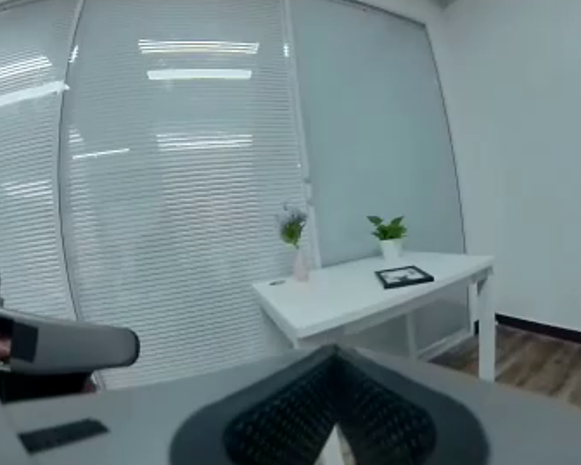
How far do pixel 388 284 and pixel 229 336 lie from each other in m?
0.74

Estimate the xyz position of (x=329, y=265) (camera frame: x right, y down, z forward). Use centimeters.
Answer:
(18.4, 16.0, 124.7)

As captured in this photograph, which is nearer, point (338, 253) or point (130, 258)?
point (130, 258)

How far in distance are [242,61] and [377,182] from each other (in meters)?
0.91

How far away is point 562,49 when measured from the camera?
0.76m

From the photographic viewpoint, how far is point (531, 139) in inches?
42.36

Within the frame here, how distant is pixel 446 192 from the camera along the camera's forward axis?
4.830ft

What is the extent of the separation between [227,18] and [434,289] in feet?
4.95

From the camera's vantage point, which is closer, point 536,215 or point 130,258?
point 130,258

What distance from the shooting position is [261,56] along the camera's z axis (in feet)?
3.78

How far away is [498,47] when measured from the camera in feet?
3.73

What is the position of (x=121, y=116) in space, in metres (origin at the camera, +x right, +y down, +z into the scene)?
(-0.724, -0.468, 0.995)

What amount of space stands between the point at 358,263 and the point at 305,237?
0.28 m

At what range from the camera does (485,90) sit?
130.6 centimetres

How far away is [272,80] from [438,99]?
1150mm

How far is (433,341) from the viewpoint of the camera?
4.712 ft

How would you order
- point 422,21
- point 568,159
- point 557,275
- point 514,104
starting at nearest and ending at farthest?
1. point 568,159
2. point 557,275
3. point 514,104
4. point 422,21

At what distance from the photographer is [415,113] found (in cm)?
140.8

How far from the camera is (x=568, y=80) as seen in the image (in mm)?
790

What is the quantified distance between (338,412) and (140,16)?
1.60 m

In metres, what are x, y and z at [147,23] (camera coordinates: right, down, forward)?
(-0.722, -0.955, 0.999)

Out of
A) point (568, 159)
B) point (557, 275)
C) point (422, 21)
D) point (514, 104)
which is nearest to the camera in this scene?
point (568, 159)
